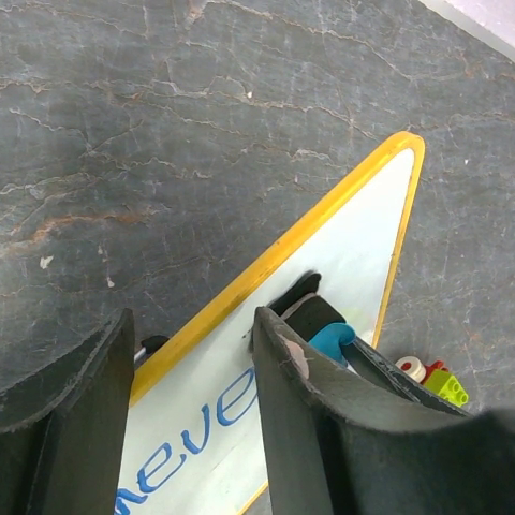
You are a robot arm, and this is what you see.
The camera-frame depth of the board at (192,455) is 8 in.
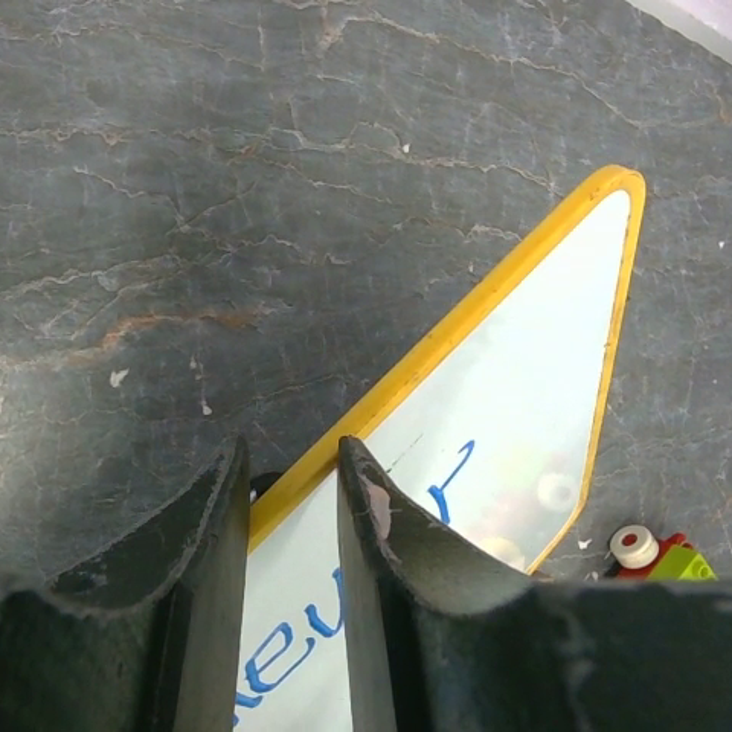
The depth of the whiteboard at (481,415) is 8 in.
